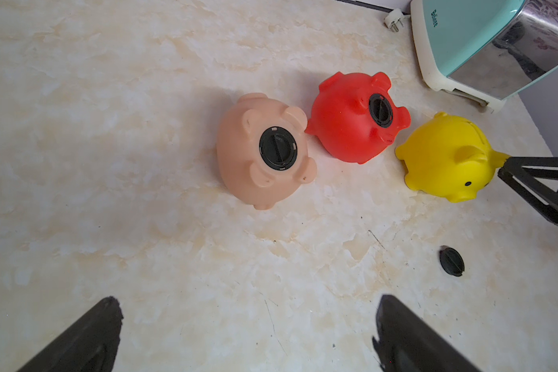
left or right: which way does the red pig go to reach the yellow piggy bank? right
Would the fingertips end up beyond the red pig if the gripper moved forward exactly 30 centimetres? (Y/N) Y
